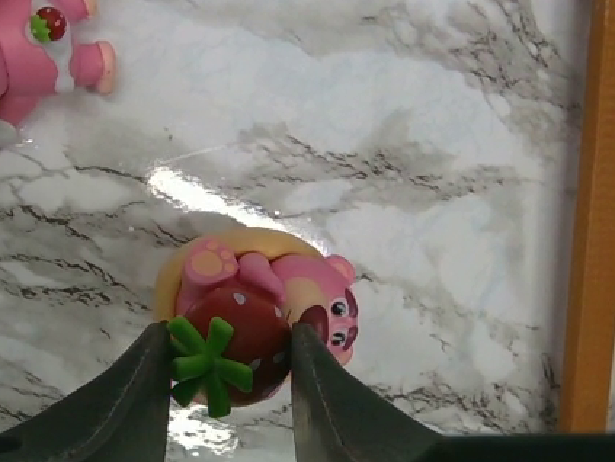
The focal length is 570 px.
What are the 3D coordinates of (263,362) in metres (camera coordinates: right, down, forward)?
(-0.011, 0.033, 0.142)

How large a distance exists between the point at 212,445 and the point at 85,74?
0.474ft

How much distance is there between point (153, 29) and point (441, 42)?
11.6cm

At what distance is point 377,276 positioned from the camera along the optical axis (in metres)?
0.241

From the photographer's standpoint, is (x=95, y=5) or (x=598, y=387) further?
(x=598, y=387)

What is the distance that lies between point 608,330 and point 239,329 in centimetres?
19.4

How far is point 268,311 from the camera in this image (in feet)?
0.475

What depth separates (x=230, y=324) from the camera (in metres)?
0.141

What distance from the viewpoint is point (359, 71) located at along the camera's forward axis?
0.228 metres

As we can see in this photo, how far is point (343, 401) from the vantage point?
9.2 cm

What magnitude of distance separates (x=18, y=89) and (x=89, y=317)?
0.264ft

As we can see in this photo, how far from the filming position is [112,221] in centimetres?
19.5

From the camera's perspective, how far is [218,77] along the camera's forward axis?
0.206 m

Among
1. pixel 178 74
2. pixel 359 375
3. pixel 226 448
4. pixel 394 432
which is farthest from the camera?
pixel 359 375

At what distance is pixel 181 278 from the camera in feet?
0.542

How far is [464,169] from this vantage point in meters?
0.252

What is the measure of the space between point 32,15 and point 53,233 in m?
0.071

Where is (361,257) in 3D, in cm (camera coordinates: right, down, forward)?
(2.2, 1.1, 23.7)

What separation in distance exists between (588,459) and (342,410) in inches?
2.24

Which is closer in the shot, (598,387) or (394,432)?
(394,432)

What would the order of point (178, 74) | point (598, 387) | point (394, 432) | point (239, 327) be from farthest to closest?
point (598, 387), point (178, 74), point (239, 327), point (394, 432)

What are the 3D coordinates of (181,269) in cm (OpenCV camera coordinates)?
(-3.8, 1.2, 16.7)

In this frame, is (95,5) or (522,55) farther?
(522,55)
